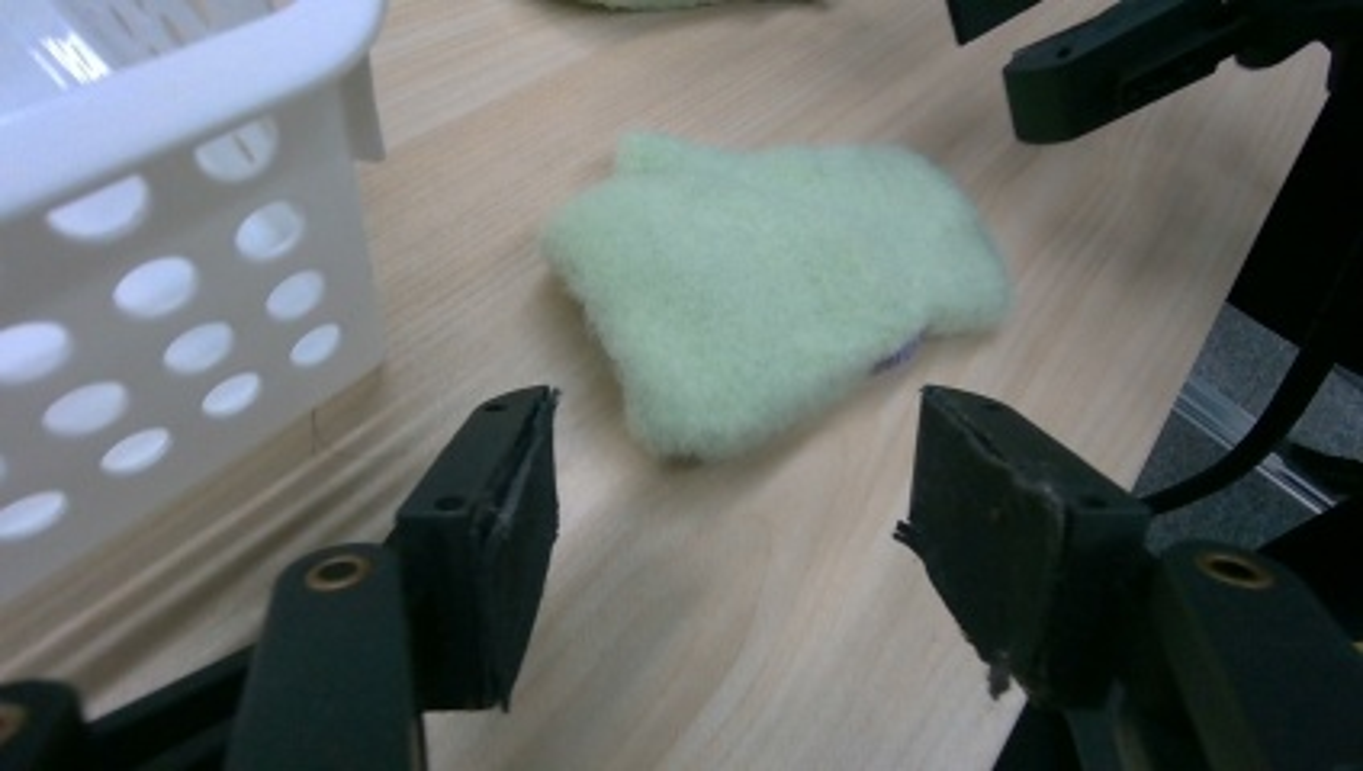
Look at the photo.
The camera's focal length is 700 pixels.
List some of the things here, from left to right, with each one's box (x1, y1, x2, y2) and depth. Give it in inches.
- white plastic basket: [0, 0, 383, 601], 3.5 in
- light green fuzzy cloth: [543, 135, 1009, 459], 5.8 in

